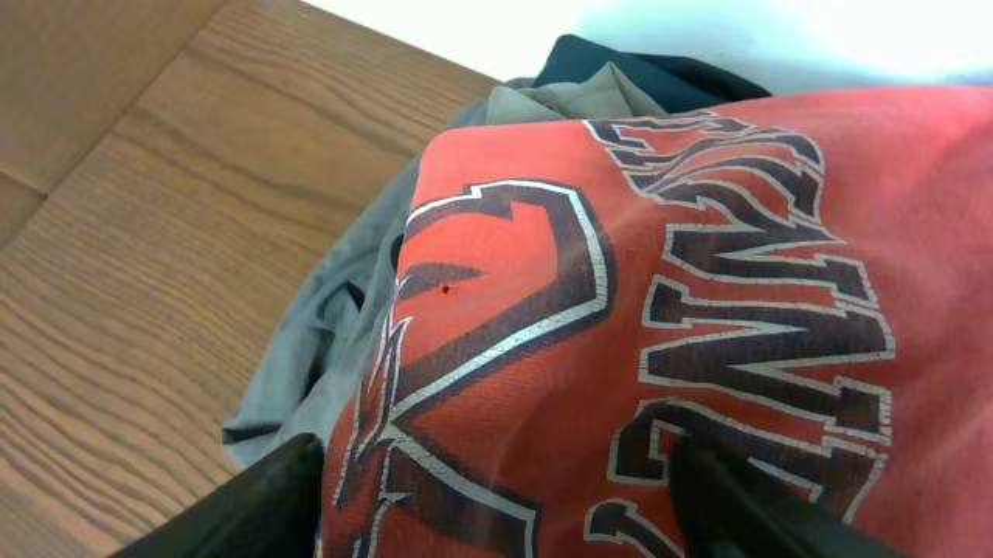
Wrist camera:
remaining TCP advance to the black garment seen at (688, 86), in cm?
About 18.4 centimeters, forward only.

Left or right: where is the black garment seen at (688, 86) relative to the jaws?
I'd say right.

